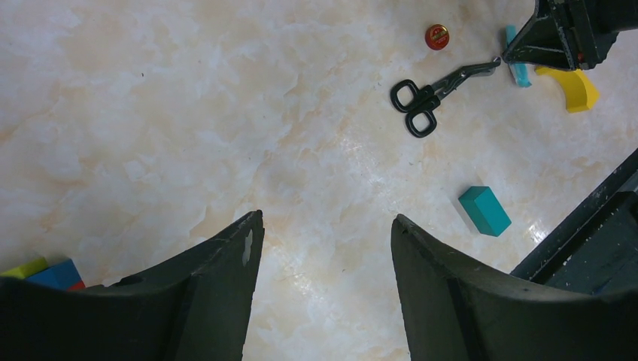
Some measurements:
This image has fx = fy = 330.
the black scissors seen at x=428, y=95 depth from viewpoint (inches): 13.5
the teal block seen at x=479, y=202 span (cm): 5.7
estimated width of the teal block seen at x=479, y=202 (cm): 3.3
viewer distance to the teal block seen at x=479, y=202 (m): 0.336
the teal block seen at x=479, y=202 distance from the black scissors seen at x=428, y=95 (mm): 124
